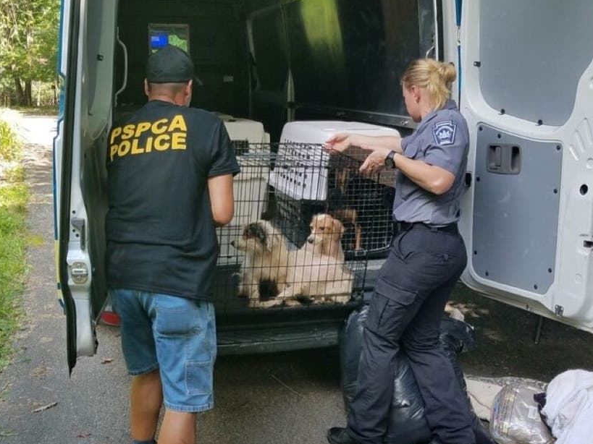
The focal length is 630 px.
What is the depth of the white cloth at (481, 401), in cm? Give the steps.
Edges: (484, 381), (484, 420)
Real span ≈ 21.6 cm
Span in the image = 420 - 381 = 39 px
Depth = focal length × real span / span in the image = 630 × 21.6 / 39 = 348.9 cm
